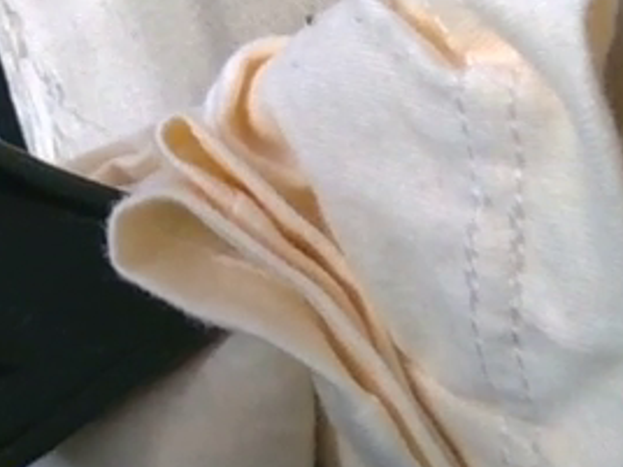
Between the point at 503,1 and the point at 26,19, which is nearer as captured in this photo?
the point at 503,1

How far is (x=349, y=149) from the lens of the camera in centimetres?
10.1

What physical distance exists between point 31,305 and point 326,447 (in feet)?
0.144

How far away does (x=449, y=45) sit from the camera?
8.9 centimetres

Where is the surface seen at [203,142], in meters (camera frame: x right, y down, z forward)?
(-0.013, -0.010, 0.117)

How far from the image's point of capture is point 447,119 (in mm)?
89

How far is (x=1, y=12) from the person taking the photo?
0.809 feet

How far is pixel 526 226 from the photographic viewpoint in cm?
8.7

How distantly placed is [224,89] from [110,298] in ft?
0.095

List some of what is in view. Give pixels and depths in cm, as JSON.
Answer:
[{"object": "underwear", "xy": [463, 252], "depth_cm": 9.3}]

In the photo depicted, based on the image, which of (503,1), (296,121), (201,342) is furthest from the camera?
(201,342)

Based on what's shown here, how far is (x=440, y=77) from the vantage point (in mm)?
88

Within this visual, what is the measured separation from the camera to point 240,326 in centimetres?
11.5

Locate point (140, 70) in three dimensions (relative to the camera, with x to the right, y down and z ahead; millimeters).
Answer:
(-30, -28, 176)

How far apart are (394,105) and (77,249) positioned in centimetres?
4.7

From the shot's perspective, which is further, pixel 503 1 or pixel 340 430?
pixel 340 430

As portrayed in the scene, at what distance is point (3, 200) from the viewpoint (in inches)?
4.55
